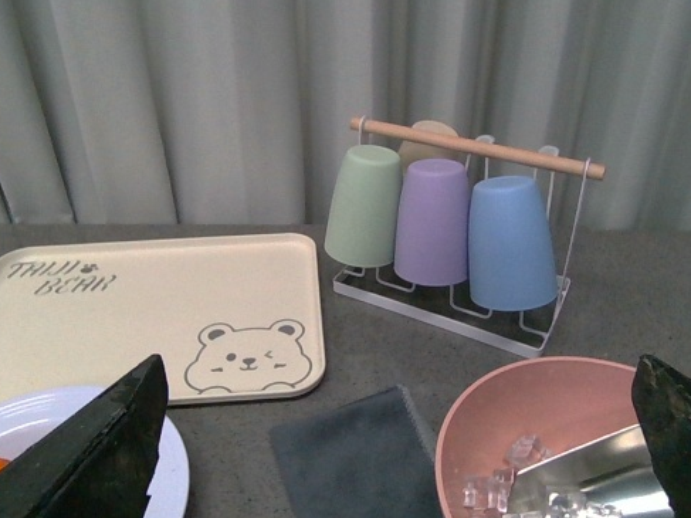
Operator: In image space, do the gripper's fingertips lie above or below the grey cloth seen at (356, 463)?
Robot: Above
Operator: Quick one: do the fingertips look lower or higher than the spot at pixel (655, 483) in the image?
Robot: Higher
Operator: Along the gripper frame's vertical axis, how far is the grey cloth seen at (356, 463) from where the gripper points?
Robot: Down by 29.0 cm
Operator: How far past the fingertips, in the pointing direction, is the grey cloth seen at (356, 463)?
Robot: About 21.1 cm
